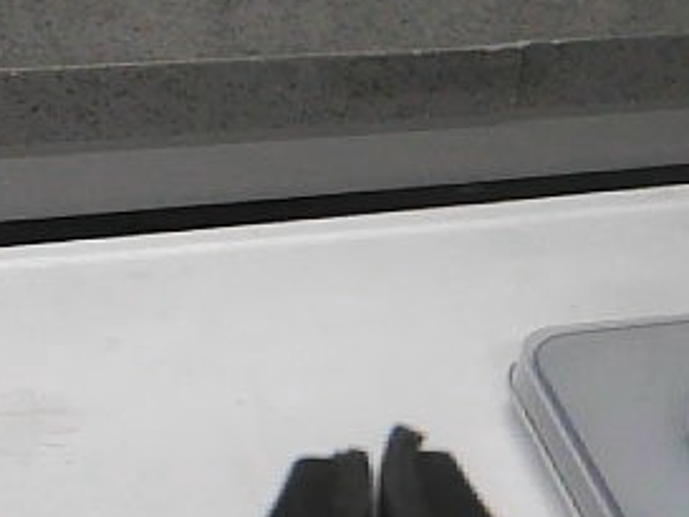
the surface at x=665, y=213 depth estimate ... 26.5 inches
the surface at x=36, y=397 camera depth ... 20.4 inches
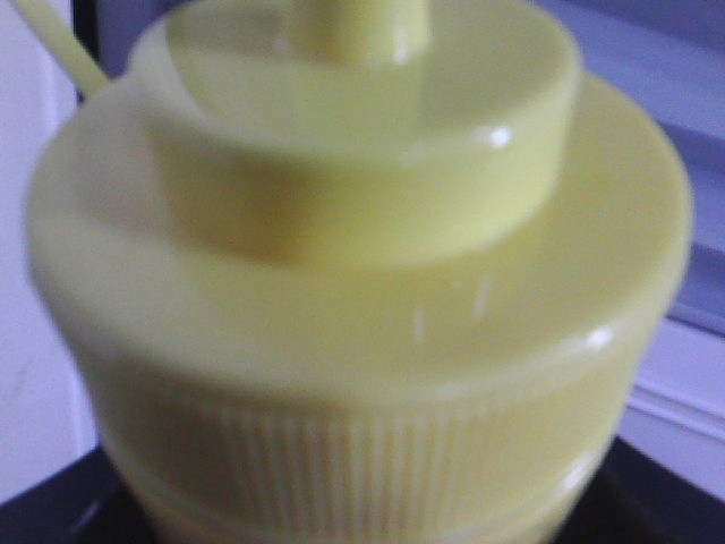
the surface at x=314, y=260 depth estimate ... 3.6 inches
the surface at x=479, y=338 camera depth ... 3.1 inches
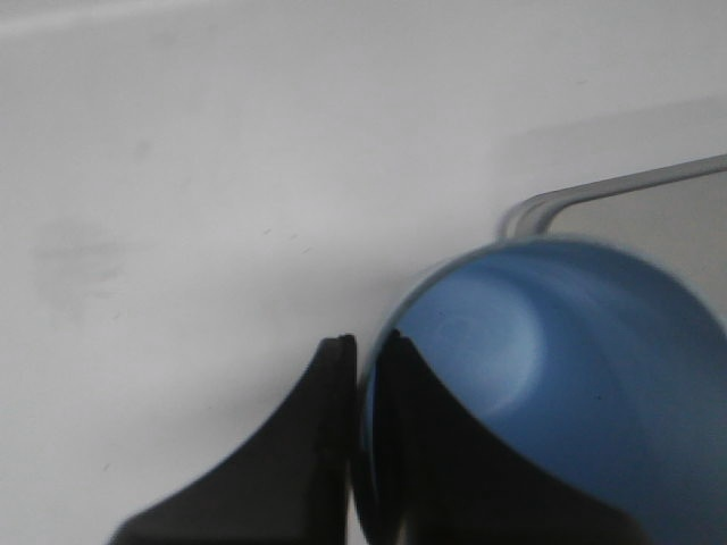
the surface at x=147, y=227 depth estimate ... 10.2 inches
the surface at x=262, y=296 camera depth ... 10.2 inches
